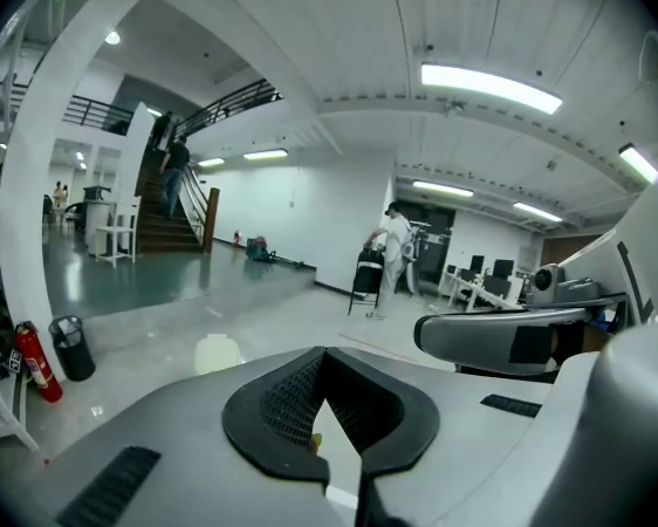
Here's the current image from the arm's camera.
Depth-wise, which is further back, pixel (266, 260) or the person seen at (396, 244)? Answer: It's pixel (266, 260).
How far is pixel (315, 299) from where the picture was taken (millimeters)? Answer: The depth is 2775 mm.
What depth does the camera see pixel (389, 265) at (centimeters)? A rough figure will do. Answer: Maybe 243 cm.
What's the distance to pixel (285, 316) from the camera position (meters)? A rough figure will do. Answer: About 1.99 m.
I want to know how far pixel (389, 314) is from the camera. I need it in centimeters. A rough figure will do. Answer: Somewhere near 272 cm.
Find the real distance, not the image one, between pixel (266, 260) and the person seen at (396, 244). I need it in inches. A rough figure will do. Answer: Best guess: 96 in.
